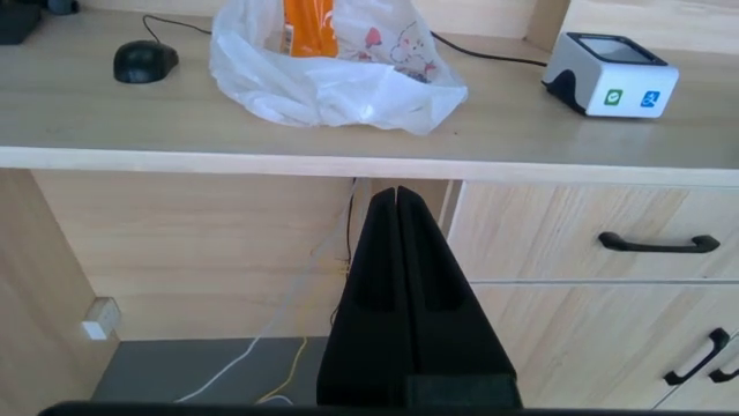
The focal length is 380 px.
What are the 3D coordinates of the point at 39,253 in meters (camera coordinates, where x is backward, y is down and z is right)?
(-0.842, 0.083, -0.742)

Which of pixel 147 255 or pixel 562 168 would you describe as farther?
pixel 147 255

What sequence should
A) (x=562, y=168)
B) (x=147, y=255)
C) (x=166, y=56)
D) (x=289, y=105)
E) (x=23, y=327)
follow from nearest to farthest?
1. (x=562, y=168)
2. (x=289, y=105)
3. (x=166, y=56)
4. (x=23, y=327)
5. (x=147, y=255)

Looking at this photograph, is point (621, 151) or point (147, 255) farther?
point (147, 255)

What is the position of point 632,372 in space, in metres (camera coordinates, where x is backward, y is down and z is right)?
(-0.489, 0.208, 0.358)

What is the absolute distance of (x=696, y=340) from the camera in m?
0.453

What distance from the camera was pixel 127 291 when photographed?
1048 mm

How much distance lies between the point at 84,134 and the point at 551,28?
68.4cm

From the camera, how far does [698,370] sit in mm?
481

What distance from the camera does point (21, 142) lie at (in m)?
0.264

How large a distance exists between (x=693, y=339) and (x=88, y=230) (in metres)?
1.190

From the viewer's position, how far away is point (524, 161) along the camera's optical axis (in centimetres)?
28.1

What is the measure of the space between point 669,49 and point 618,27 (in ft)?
0.384

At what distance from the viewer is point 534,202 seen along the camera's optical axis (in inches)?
12.45

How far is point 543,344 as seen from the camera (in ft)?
1.459

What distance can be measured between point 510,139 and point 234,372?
42.70 inches

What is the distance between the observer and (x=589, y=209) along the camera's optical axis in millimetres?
307

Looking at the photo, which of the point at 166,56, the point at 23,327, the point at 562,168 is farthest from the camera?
the point at 23,327

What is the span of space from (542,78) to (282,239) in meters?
0.709

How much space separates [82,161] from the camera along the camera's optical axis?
259 mm

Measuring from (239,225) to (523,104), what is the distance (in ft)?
2.416

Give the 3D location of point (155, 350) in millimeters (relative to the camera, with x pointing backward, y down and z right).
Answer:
(-1147, 415, -652)
